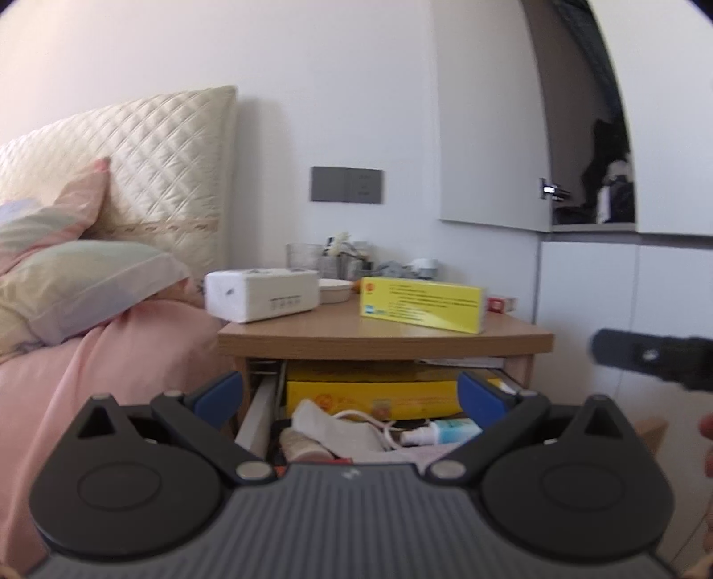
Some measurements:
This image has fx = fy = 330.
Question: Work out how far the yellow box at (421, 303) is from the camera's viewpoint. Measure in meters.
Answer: ~0.397 m.

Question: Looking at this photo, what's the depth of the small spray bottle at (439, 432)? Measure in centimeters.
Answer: ~34.7 cm.

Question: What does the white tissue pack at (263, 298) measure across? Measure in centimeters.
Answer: ~6.1 cm.

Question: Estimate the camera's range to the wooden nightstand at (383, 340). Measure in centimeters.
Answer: ~34.4 cm.

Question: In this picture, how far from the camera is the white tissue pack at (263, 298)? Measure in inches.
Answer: ~15.2 in.

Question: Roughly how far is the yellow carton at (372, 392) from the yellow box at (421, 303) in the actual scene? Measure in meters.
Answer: ~0.122 m.

